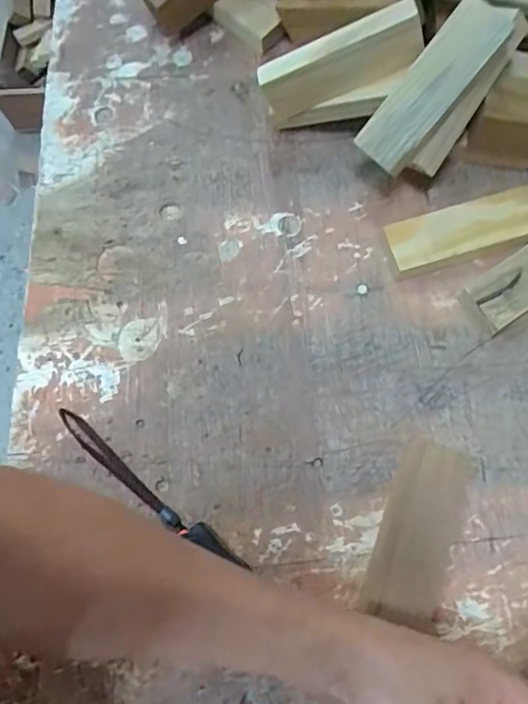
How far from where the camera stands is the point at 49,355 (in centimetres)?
44.9

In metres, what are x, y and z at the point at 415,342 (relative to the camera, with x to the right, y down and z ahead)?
(0.121, -0.008, 0.439)

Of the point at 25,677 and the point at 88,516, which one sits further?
the point at 25,677

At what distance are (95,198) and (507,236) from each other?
1.137ft

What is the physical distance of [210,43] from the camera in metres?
0.531

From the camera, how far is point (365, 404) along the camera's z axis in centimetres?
42.7

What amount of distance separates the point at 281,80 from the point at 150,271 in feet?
0.614

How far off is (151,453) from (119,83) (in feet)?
1.130

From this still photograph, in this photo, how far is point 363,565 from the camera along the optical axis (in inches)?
15.57

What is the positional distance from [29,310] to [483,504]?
0.388 m

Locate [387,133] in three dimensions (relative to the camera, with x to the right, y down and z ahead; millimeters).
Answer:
(94, -167, 422)

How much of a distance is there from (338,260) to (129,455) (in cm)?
23.0

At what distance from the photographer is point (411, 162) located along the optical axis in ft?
1.427

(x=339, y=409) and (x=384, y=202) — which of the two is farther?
(x=384, y=202)

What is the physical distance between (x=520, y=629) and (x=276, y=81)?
44.6 centimetres

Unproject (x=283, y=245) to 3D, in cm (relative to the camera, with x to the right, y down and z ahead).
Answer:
(1.7, -9.0, 46.8)

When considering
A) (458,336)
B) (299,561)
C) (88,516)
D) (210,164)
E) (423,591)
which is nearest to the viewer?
(88,516)

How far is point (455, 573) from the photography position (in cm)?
39.0

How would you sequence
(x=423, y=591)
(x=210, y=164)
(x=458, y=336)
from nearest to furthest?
(x=423, y=591) < (x=458, y=336) < (x=210, y=164)

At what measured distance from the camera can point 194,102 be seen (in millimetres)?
509

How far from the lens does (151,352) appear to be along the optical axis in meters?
0.448

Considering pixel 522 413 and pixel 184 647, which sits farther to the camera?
pixel 522 413

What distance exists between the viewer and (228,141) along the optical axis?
0.494 m
